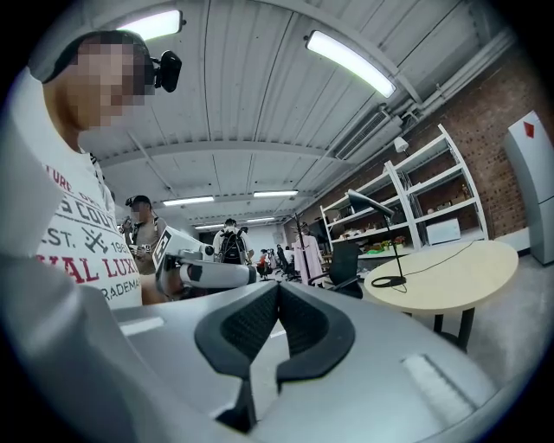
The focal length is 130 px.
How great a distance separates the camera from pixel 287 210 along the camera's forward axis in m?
5.242

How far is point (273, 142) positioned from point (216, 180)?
161.1cm

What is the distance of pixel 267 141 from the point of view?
2.055 meters

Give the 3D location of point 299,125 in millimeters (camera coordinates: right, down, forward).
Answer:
(318, -1505, 1809)

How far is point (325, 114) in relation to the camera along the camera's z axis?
162.9cm

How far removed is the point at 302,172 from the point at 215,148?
7.220 ft

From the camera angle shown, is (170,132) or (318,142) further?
(318,142)

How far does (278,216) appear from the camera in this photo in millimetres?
5161

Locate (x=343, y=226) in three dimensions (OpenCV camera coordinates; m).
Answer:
(1.766, 0.202, 3.435)

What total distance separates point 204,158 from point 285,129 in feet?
4.977

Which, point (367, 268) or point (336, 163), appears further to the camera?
point (336, 163)

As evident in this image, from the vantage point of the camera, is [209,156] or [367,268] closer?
[209,156]

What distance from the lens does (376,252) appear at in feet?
6.565

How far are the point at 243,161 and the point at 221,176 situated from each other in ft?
2.329

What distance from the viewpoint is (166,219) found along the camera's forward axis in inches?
143.99

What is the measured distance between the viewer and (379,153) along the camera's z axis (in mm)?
2088

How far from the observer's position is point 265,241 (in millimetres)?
5190
